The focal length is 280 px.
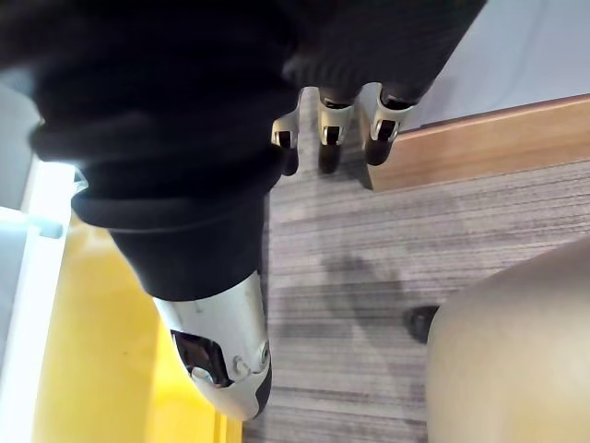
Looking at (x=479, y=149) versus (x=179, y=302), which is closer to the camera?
(x=179, y=302)

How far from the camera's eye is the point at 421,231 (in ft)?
1.857

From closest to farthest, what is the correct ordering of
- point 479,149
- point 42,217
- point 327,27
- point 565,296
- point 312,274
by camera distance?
point 327,27 → point 565,296 → point 479,149 → point 312,274 → point 42,217

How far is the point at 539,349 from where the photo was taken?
11.5cm

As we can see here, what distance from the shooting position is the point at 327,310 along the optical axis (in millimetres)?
588

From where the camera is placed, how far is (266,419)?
0.568 metres

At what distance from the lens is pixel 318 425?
0.531 meters

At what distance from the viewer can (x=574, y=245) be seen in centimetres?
12.5

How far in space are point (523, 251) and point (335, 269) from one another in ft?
1.113

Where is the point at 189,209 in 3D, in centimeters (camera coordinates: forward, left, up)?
(4.3, 1.5, 0.3)

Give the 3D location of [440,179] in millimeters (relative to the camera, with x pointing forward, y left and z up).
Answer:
(572, -310, 105)

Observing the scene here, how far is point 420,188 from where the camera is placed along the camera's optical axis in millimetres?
590

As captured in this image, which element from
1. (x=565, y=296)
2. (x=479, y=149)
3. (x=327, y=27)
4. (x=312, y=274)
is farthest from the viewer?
(x=312, y=274)

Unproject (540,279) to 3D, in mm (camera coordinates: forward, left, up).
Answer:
(127, -115, -22)

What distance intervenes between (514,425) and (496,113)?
0.436m

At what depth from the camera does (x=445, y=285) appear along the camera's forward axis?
0.526m

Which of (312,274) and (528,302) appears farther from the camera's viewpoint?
(312,274)

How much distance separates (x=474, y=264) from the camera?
52.0cm

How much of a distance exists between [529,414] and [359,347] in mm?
463

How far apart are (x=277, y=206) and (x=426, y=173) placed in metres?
0.337

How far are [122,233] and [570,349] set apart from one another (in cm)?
15.5

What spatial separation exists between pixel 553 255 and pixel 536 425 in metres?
0.075
